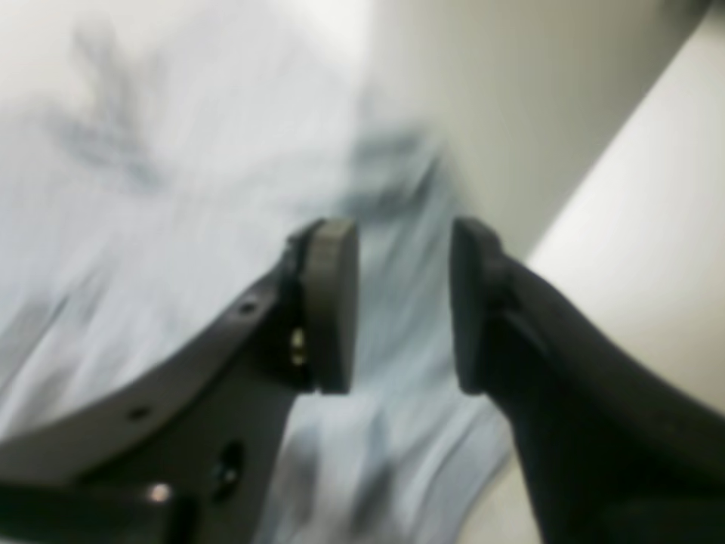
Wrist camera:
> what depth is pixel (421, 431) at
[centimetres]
20.0 cm, roughly.
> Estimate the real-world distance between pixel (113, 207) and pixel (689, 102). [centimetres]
Close to 34.1 cm.
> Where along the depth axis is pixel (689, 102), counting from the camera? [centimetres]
That's 20.8 cm.
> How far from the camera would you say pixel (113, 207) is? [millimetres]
Somewhere near 271 mm.
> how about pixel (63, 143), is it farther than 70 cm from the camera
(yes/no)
No.
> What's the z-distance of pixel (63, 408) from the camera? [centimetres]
Looks like 24.1 cm.
